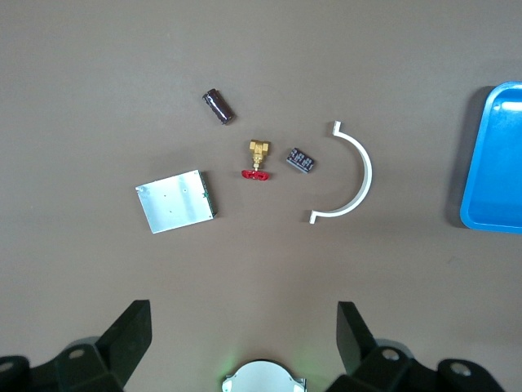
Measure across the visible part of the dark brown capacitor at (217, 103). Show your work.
Real span ≈ 6.5 cm
Opposite edges: (208, 91), (230, 120)
Span in pixels = √((230 − 208)² + (120 − 91)²) = 36 px
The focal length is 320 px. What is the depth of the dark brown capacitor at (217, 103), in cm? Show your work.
Distance from the camera = focal length × real span / span in pixels = 320 × 6.5 / 36 = 57.8 cm
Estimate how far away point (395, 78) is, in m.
0.567
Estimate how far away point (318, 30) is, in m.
0.557
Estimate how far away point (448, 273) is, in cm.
64.4
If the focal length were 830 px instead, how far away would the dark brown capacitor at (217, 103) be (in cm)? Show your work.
Distance from the camera = focal length × real span / span in pixels = 830 × 6.5 / 36 = 149.9 cm
